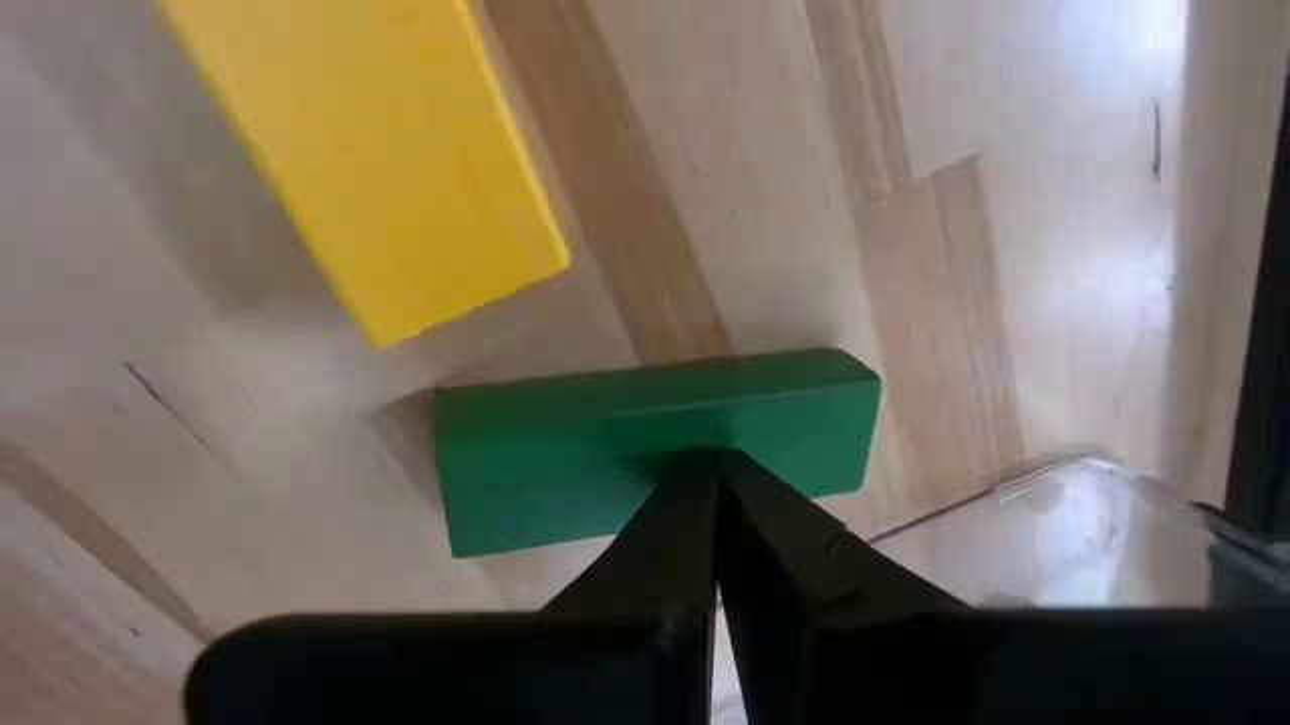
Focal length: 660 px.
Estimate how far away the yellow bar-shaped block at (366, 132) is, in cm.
7.6
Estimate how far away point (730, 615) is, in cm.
9.1
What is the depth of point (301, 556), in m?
0.110
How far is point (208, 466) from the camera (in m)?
0.099
